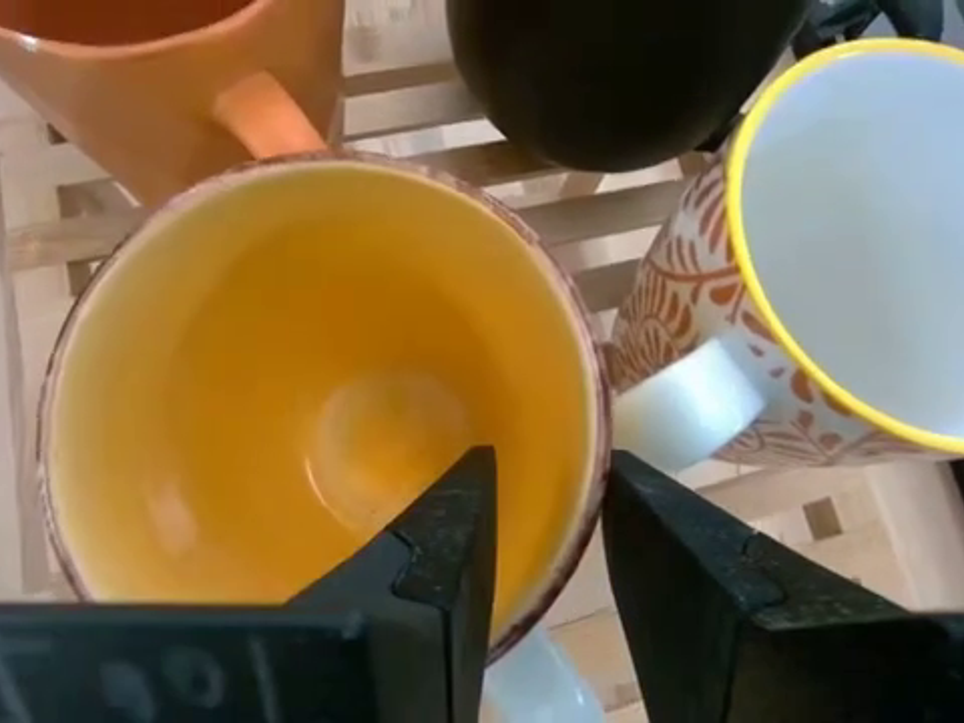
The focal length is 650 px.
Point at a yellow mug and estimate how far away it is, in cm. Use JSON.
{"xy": [302, 402], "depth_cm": 14.9}
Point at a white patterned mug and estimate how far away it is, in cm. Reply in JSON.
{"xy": [926, 239], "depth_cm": 14.8}
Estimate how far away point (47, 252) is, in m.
0.20
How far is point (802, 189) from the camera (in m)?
0.15
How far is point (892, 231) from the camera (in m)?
0.15
